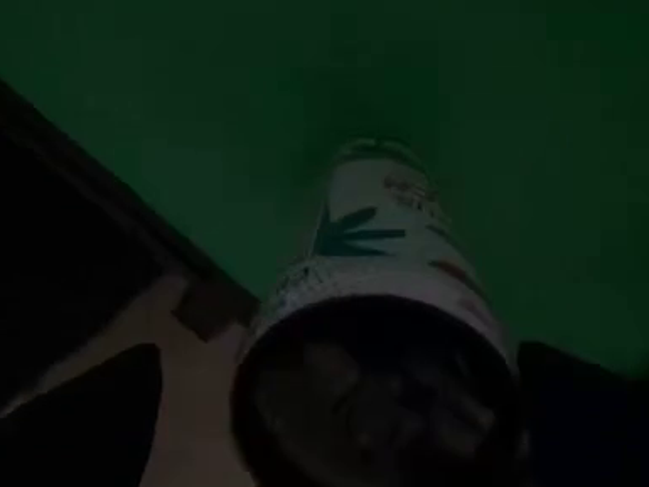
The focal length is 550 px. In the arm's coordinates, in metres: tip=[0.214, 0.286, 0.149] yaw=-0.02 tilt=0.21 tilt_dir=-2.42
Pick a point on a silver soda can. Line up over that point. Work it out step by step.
Silver soda can: at (378, 322)
Going straight down, the gripper lands at: (333, 358)
Gap right in the image ~ 0.008 m
Gap up in the image ~ 0.008 m
Image right, in the arm's axes = (cos(yaw), sin(yaw)) = (cos(-0.02), sin(-0.02)) = (1.000, -0.020)
Image up, in the arm's axes = (-sin(yaw), cos(yaw)) = (0.020, 1.000)
Move = gap right * image right + gap up * image up = 0.008 * (1.000, -0.020) + 0.008 * (0.020, 1.000) = (0.008, 0.008) m
Target = tip + move = (0.214, 0.286) + (0.008, 0.008) = (0.222, 0.294) m
Distance to move = sqrt(0.008**2 + 0.008**2) = 0.011 m
Lined up already (within 0.02 m)? 0.011 < 0.02, so yes
